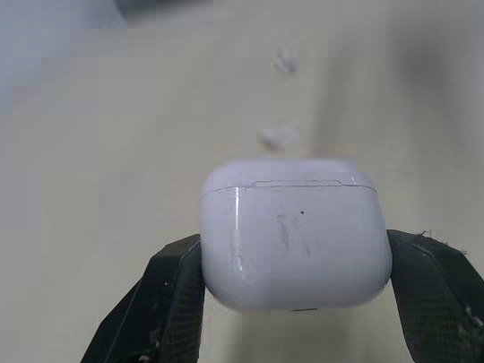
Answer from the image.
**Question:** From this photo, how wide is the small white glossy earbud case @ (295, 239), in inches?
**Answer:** 1.9 inches

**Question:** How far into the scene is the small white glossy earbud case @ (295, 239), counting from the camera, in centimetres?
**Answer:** 8.5 centimetres

